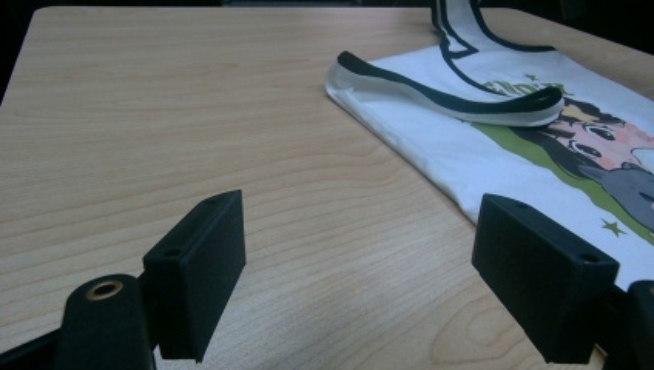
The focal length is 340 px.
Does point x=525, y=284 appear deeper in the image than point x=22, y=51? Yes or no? No
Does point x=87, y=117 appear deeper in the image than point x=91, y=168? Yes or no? Yes
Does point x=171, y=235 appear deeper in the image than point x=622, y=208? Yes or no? No
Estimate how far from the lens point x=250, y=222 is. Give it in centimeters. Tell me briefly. Estimated at 16.4 cm.
